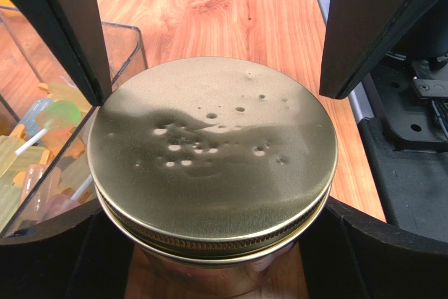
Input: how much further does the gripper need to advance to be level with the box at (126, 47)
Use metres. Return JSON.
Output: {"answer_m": 0.048}
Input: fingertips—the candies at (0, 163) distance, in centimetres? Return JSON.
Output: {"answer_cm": 12.1}
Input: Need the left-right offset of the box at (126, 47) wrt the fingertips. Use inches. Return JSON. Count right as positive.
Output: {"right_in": -1.8}
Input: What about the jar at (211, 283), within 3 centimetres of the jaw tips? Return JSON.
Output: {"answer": false}
